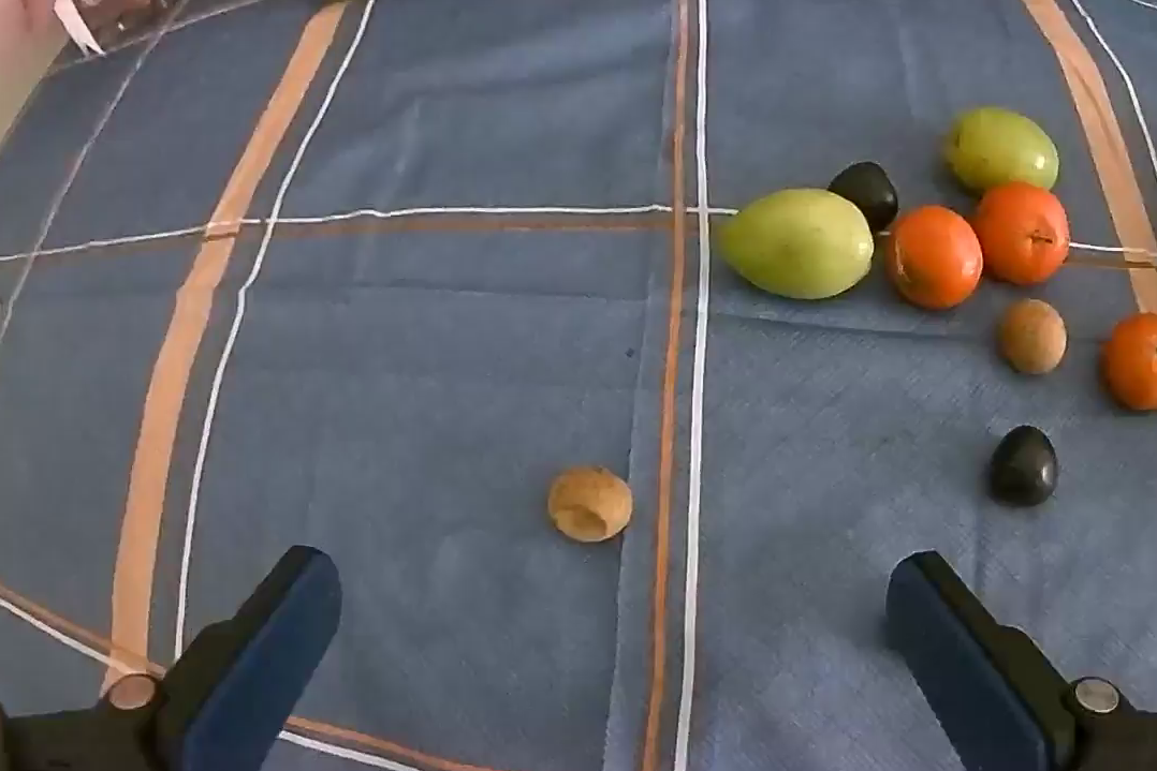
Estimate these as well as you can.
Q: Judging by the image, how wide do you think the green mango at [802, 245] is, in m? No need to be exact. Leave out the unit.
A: 0.04
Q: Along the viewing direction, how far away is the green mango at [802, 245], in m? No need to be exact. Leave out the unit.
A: 0.21
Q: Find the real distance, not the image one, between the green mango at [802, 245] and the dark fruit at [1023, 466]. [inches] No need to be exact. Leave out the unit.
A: 4
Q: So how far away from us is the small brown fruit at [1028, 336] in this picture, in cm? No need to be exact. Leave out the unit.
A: 20
